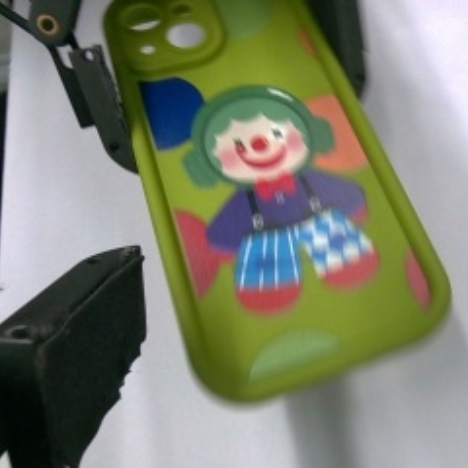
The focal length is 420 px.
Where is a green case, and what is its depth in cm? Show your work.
Position in the image: (309, 281)
Edges: (151, 210), (380, 145)
Span in the image = sqrt((380 - 151)**2 + (210 - 145)**2) = 238 px
True span ~ 7.2 cm
Distance from the camera = focal length * true span / span in the image = 420 * 7.2 / 238 = 12.7 cm
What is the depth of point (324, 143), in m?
0.133
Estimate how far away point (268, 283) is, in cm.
11.6
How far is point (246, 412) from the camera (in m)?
0.165
